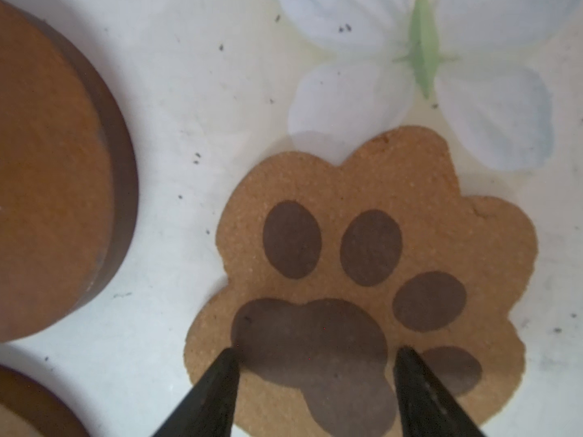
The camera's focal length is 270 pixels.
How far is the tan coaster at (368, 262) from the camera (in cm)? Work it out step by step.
Real span ≈ 10.2 cm
Opposite edges: (228, 281), (527, 281)
Apparent span = 527 − 228 = 299 px
Distance = focal length × real span ÷ apparent span = 270 × 10.2 ÷ 299 = 9.2 cm
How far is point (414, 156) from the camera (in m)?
0.087
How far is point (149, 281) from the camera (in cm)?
10.2
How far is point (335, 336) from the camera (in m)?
0.097
